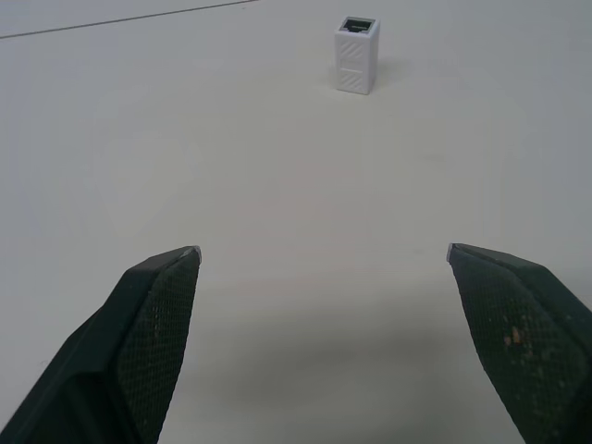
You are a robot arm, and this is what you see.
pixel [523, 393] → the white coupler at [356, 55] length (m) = 0.177
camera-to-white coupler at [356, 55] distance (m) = 0.196
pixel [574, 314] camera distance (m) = 0.062
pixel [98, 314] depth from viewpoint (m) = 0.064
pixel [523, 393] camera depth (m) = 0.069
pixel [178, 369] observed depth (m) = 0.083
